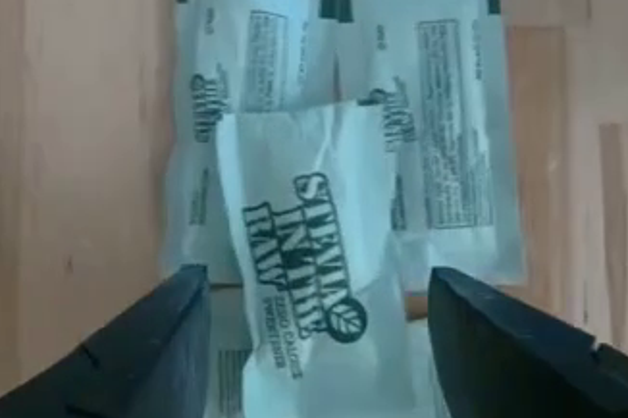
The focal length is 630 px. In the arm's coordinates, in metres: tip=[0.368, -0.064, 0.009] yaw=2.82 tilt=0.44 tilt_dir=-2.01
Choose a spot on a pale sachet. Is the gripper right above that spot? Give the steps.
Pale sachet: pixel (307, 174)
Where the gripper would land: (319, 281)
Error right in the image ≈ -0.003 m
Error up in the image ≈ 0.021 m
Image right, in the arm's axes = (cos(yaw), sin(yaw)) = (cos(2.82), sin(2.82)) = (-0.949, 0.316)
Image up, in the arm's axes = (-sin(yaw), cos(yaw)) = (-0.316, -0.949)
Move = error right × image right + error up × image up = -0.003 × (-0.949, 0.316) + 0.021 × (-0.316, -0.949) = (-0.004, -0.021) m
New position = tip + move = (0.368, -0.064) + (-0.004, -0.021) = (0.364, -0.085) m
Distance to move = √((-0.004)² + (-0.021)²) = 0.021 m
Lined up (within 0.02 m)? 0.021 ≥ 0.02, so no
